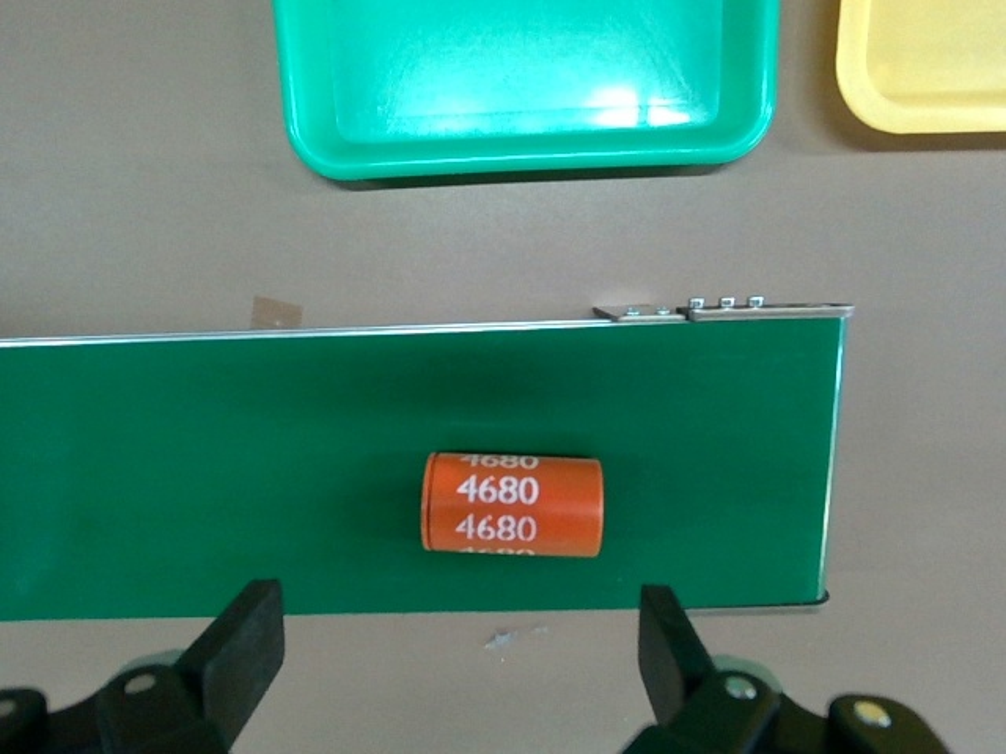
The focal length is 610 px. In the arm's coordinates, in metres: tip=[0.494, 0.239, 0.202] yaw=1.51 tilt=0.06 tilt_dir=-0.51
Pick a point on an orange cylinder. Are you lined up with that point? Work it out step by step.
Orange cylinder: pixel (514, 505)
Going straight down, the gripper lands at: (486, 473)
Gap right in the picture ≈ 0.013 m
Gap up in the picture ≈ -0.012 m
Picture right, in the arm's axes = (cos(yaw), sin(yaw)) = (cos(1.51), sin(1.51)) = (0.061, 0.998)
Picture up, in the arm's axes = (-sin(yaw), cos(yaw)) = (-0.998, 0.061)
Move = gap right × picture right + gap up × picture up = 0.013 × (0.061, 0.998) + (-0.012) × (-0.998, 0.061) = (0.013, 0.012) m
New position = tip + move = (0.494, 0.239) + (0.013, 0.012) = (0.507, 0.251) m
Distance to move = √(0.013² + 0.012²) = 0.018 m
Lined up (within 0.02 m)? 0.018 < 0.02, so yes
